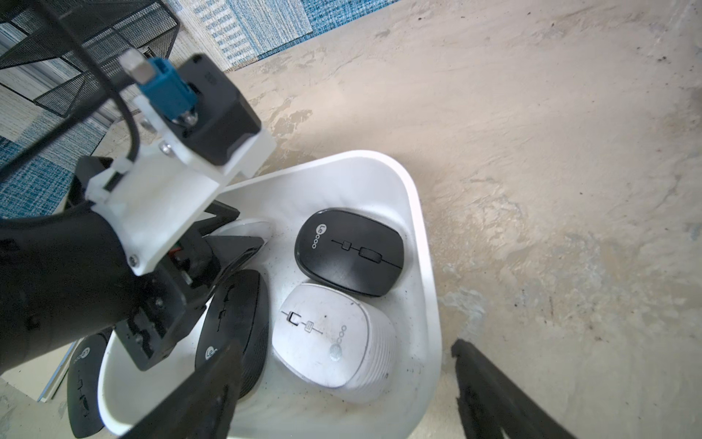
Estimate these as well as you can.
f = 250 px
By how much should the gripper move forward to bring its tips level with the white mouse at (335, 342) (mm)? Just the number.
49

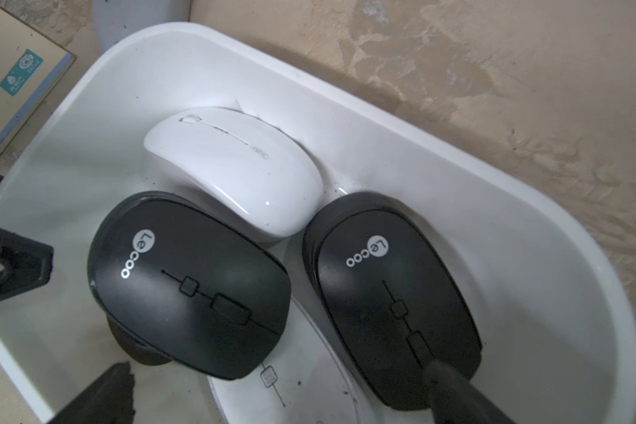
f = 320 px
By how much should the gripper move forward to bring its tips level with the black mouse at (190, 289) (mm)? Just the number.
40

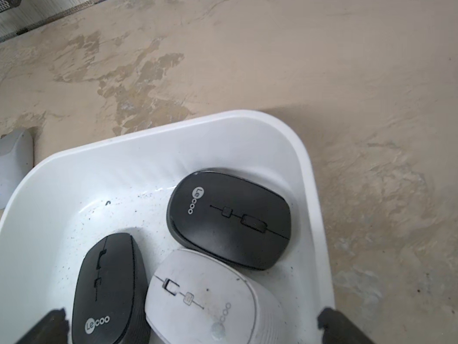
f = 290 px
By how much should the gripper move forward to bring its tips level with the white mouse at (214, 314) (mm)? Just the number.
60

